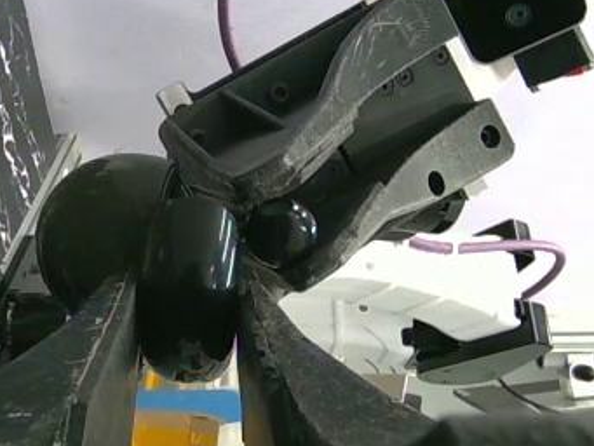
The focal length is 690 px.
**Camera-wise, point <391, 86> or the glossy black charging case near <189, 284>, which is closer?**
The glossy black charging case near <189, 284> is in front.

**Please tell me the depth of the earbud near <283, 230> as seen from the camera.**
It's about 14 centimetres away.

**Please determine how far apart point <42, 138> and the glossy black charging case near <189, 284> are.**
roughly 61 centimetres

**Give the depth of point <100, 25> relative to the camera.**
That's 69 centimetres.

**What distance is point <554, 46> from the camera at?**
Estimated at 25 centimetres.

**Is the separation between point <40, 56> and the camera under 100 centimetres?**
Yep.

